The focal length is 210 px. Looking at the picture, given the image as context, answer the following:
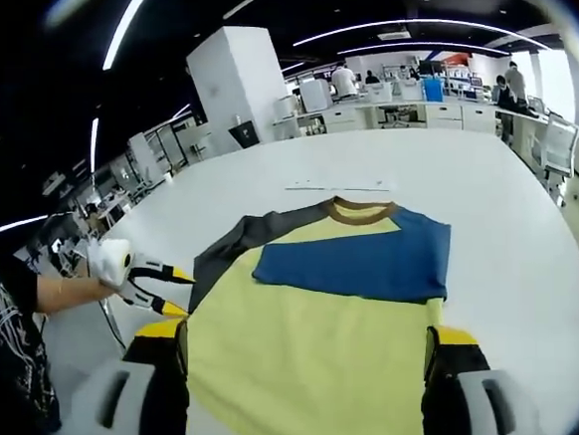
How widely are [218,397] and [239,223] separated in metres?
0.37

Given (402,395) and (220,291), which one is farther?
(220,291)

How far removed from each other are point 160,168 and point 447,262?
22.068 feet

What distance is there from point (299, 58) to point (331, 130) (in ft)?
14.60

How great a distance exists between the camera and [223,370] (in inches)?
8.01

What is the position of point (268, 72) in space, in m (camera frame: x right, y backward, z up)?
(-0.362, -2.624, 2.213)

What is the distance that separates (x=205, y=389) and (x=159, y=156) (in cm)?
671.6

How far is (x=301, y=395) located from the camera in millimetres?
158

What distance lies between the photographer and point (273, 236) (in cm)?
41.5

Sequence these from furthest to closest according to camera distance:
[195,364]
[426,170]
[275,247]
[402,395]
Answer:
[426,170] → [275,247] → [195,364] → [402,395]

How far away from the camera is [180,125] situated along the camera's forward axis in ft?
17.55

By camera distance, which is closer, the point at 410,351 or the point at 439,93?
the point at 410,351

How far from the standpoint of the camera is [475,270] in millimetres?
197

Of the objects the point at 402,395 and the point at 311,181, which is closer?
the point at 402,395

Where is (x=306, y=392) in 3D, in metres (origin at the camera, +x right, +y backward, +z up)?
(0.015, -0.160, -0.180)

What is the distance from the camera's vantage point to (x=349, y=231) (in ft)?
1.16

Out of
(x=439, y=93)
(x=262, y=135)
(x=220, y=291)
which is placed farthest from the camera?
(x=262, y=135)

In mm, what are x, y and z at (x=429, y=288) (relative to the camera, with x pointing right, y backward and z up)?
(171, -205, -86)

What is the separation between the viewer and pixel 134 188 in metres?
4.74

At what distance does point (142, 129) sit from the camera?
474.5 centimetres

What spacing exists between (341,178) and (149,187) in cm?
609.3

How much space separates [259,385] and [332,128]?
242.3cm

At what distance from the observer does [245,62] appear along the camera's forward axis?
2296 mm
